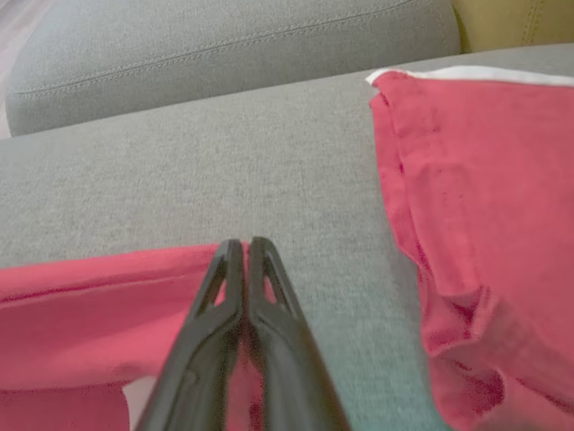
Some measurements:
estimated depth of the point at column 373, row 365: 0.150 m
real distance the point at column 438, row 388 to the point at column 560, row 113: 0.121 m
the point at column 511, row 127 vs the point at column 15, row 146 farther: the point at column 15, row 146
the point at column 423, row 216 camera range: 0.148 m
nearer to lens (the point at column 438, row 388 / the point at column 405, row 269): the point at column 438, row 388
